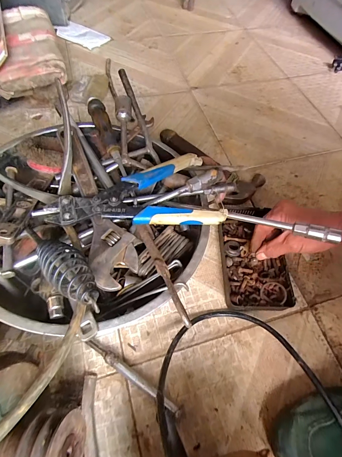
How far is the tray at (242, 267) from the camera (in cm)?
44.6
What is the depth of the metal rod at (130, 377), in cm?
35.6
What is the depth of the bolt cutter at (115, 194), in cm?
33.0
